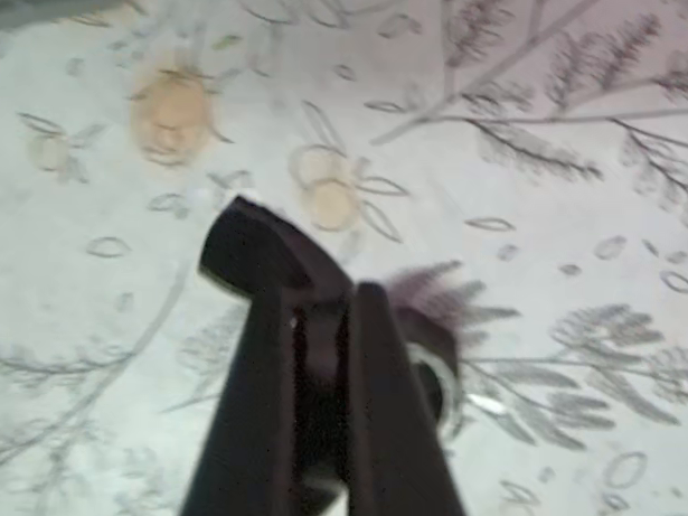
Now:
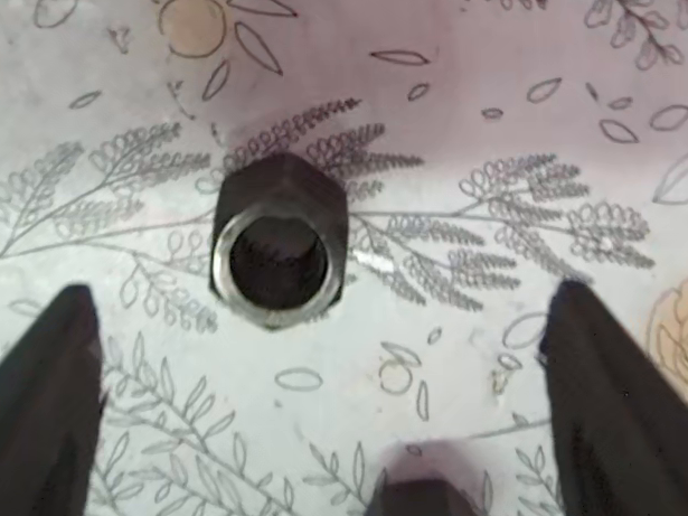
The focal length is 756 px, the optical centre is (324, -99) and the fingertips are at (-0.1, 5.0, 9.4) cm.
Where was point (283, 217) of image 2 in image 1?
[410, 361]
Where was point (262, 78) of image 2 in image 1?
[384, 246]
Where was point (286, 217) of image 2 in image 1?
[413, 362]
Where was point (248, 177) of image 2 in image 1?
[378, 328]
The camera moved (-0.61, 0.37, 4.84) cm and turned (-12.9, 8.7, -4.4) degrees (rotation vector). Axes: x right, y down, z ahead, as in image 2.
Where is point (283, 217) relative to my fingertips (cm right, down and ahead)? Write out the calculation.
Same point in image 1: (410, 361)
Lens distortion: small, but non-square pixels can throw off triangulation
Estimated depth: about 11.1 cm
Right of the camera: about -0.6 cm
Down from the camera: about 4.3 cm
Offset = (right, down, depth) - fingertips = (-0.6, 4.3, 11.1) - (-0.1, 5.0, 9.4) = (-0.5, -0.7, 1.7) cm
Between the fingers? no
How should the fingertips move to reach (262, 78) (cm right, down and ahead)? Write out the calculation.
Same point in image 1: (384, 246)
Lens distortion: small, but non-square pixels can throw off triangulation
Estimated depth: about 12.1 cm
Right of the camera = (x - centre x) * depth / focal length = (262 - 324) * 12.1 / 756 = -1.0 cm
Down from the camera = (y - centre y) * depth / focal length = (78 - (-99)) * 12.1 / 756 = 2.8 cm
Offset = (right, down, depth) - fingertips = (-1.0, 2.8, 12.1) - (-0.1, 5.0, 9.4) = (-0.9, -2.2, 2.7) cm
Between the fingers? no
